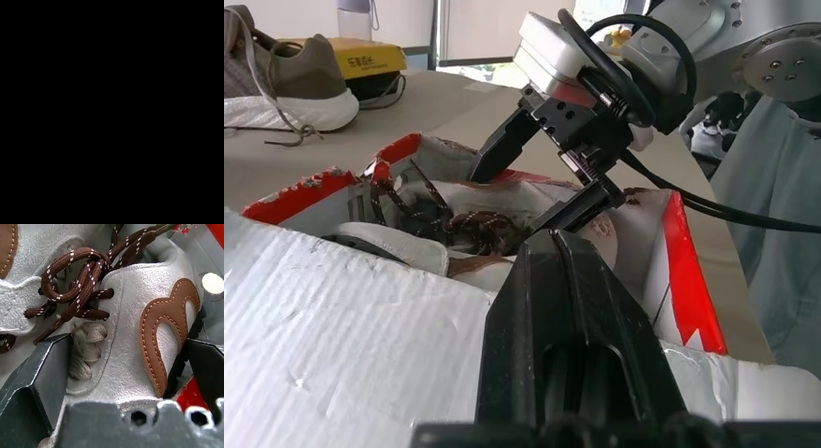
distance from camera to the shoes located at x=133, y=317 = 0.09 meters
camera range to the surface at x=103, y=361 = 0.09 meters
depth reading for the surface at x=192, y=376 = 0.10 meters
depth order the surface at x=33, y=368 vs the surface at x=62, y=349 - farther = The surface at x=62, y=349
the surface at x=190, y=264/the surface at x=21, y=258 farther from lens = The surface at x=190, y=264
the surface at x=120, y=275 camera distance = 0.09 meters
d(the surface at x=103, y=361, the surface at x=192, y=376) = 0.05 meters
